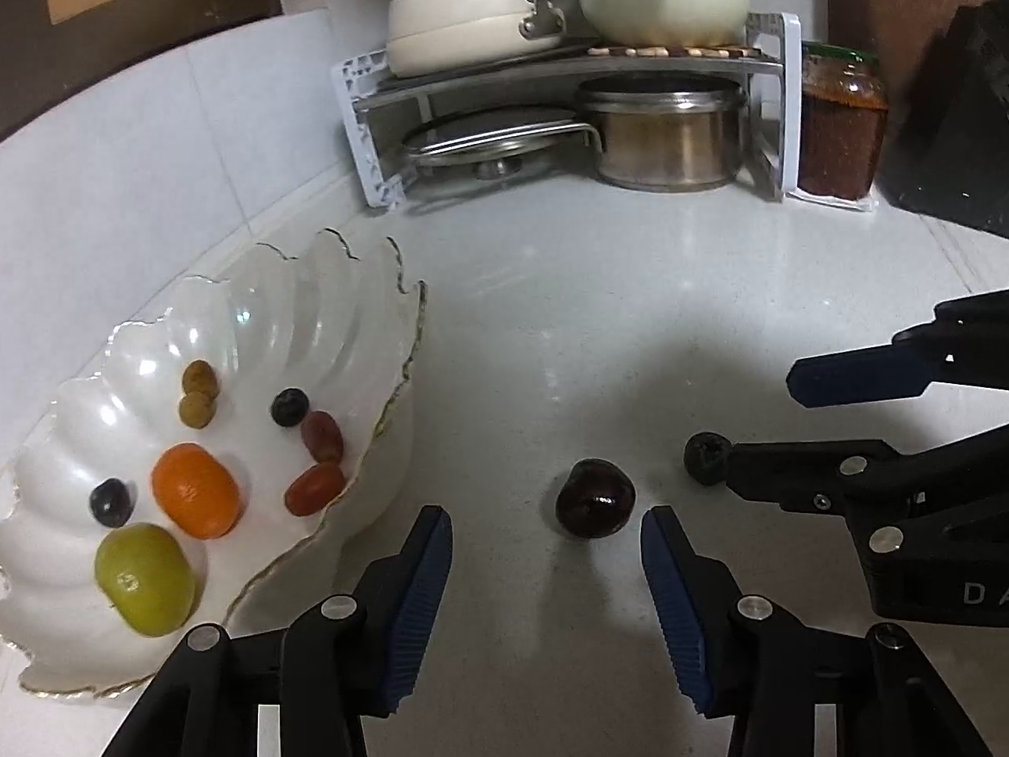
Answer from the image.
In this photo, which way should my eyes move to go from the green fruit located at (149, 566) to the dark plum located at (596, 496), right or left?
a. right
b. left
a. right
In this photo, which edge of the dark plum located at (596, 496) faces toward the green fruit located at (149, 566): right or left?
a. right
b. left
b. left
